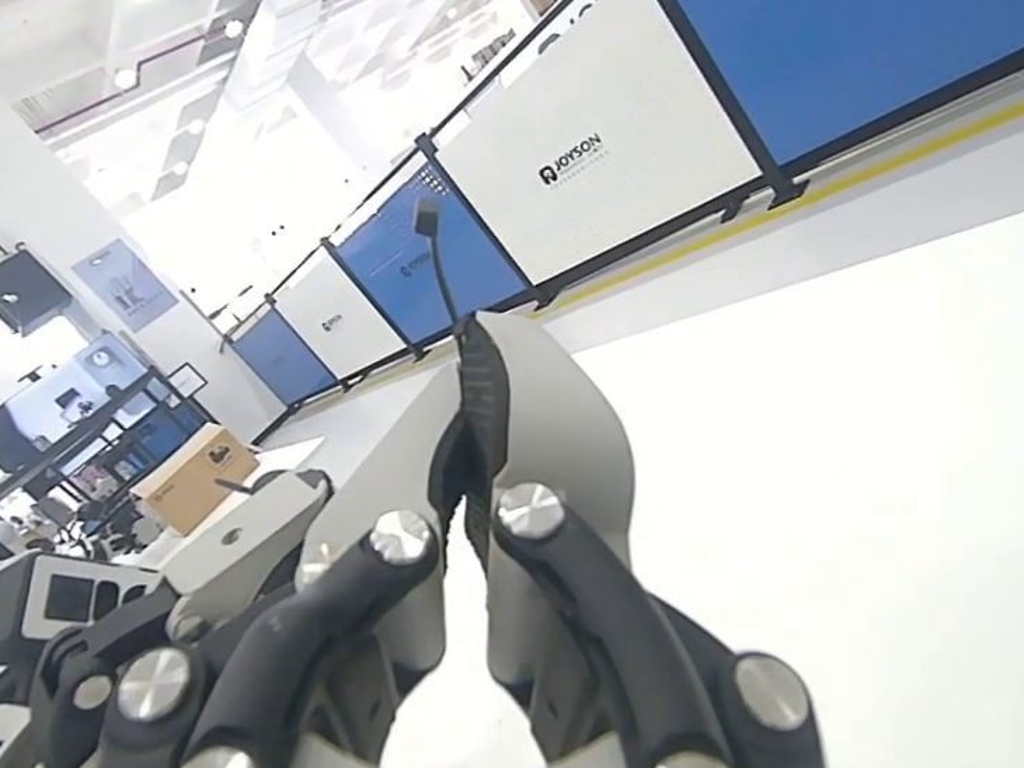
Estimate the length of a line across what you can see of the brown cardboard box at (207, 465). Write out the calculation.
Actual size ≈ 26.5 cm
Edge pixels: (156, 515), (236, 438)
Size in pixels = √((236 - 156)² + (515 - 438)²) = 111 px
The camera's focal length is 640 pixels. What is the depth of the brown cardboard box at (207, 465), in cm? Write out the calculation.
Depth = focal length · actual size / size in pixels = 640 · 26.5 / 111 = 152.8 cm
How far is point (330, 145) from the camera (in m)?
7.130
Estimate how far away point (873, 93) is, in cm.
192.9
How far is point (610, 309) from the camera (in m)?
2.496
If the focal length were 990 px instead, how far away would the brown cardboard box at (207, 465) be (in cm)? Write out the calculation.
Depth = focal length · actual size / size in pixels = 990 · 26.5 / 111 = 236.4 cm
